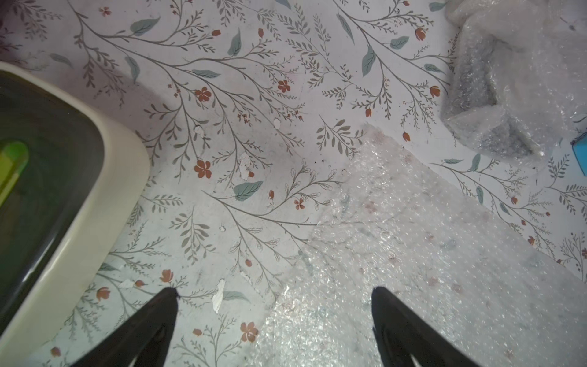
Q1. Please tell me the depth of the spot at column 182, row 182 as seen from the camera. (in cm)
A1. ~20.7 cm.

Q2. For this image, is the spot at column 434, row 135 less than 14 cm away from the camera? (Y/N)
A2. N.

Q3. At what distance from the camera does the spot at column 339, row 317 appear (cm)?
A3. ~21.9 cm.

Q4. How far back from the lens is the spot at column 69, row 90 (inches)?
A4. ~7.8 in.

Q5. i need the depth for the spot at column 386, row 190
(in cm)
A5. ~23.9 cm.

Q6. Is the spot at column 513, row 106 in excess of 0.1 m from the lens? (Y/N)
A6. Y.

